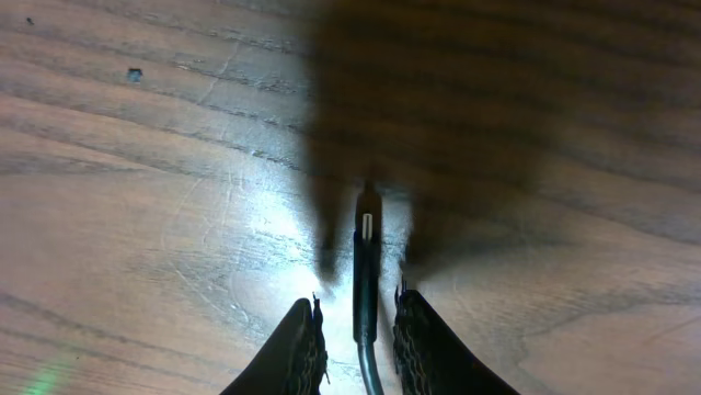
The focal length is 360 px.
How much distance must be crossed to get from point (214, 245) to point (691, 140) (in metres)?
0.120

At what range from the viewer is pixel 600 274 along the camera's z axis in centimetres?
9.5

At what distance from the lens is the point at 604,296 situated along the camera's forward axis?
98mm

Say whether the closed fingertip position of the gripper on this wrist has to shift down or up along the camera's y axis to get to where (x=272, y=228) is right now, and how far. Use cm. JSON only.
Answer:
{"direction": "up", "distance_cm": 2.6}

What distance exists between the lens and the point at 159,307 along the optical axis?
0.118m

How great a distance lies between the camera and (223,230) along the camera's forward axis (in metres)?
0.100

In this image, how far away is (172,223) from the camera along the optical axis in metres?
0.101

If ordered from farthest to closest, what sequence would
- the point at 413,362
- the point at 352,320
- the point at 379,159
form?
the point at 352,320 → the point at 379,159 → the point at 413,362

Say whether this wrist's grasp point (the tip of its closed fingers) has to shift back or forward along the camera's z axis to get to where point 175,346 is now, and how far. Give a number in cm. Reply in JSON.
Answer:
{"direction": "forward", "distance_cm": 3.1}

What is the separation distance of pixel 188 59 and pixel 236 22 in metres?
0.014

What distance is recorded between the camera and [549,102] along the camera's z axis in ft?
0.250

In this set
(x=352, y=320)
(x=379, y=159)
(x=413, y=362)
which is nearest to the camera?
(x=413, y=362)

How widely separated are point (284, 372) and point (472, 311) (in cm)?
6.3

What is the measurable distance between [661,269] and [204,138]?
0.123 metres

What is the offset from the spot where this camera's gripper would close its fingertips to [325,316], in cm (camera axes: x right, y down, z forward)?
(-0.7, 0.3, 1.7)

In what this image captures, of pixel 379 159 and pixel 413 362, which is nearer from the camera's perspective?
pixel 413 362

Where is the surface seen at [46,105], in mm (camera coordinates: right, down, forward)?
(-75, -22, 88)

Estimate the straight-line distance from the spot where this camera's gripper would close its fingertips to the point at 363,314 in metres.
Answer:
0.010

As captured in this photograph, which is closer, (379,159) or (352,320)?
(379,159)

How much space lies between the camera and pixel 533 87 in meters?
0.075

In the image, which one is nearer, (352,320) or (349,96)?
(349,96)

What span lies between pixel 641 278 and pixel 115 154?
0.143m

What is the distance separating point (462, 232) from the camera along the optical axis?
3.67 inches

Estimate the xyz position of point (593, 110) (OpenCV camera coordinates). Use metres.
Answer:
(0.053, -0.018, 0.076)

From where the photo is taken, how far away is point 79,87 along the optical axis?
0.278 ft

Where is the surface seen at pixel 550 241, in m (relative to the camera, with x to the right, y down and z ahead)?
(0.053, 0.012, 0.092)
